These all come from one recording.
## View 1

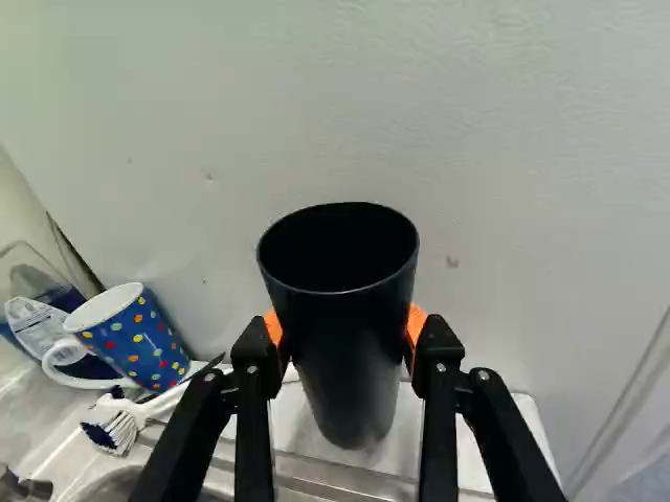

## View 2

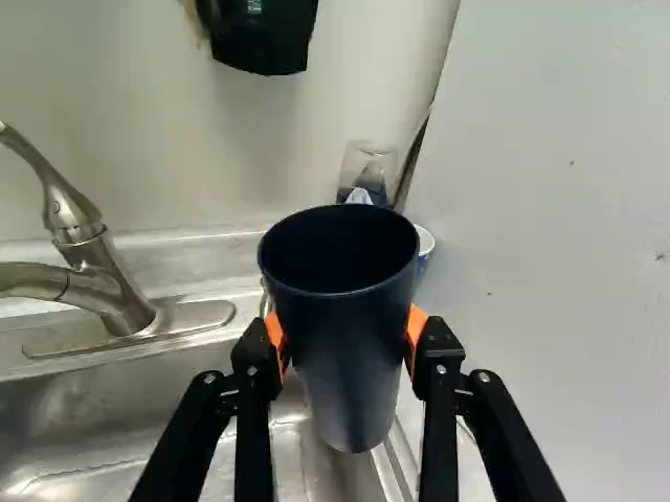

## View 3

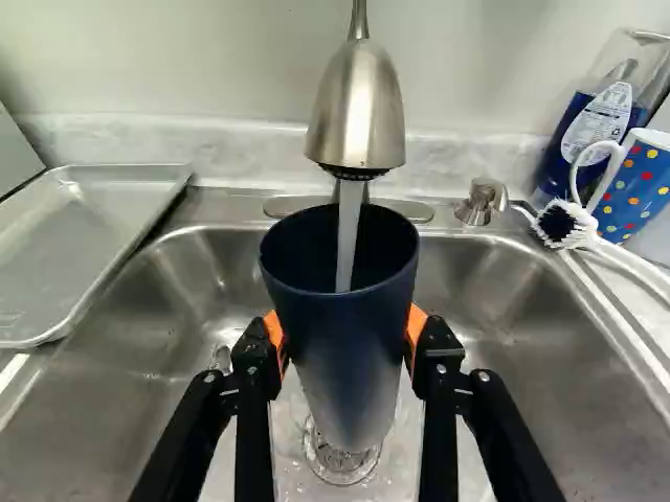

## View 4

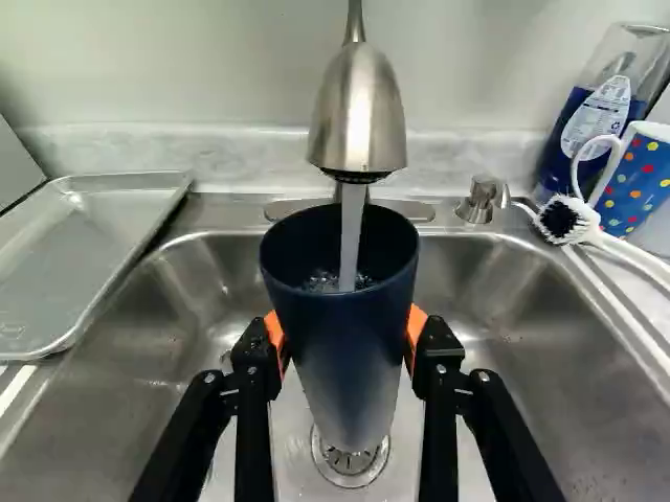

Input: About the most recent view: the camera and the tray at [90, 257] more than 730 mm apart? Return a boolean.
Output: false
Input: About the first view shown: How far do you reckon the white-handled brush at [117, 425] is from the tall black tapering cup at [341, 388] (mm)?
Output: 316 mm
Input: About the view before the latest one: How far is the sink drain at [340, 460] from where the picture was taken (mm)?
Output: 345 mm
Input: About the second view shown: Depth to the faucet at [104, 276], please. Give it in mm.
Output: 274 mm
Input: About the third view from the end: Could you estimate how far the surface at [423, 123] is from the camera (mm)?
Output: 378 mm
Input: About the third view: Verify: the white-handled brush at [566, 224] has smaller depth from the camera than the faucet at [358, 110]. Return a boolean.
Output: false
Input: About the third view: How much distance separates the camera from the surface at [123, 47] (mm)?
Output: 323 mm
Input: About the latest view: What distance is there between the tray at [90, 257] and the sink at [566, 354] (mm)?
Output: 594 mm
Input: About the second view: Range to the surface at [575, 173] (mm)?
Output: 188 mm
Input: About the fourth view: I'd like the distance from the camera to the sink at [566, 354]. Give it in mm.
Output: 306 mm
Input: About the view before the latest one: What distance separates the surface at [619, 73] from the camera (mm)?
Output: 301 mm
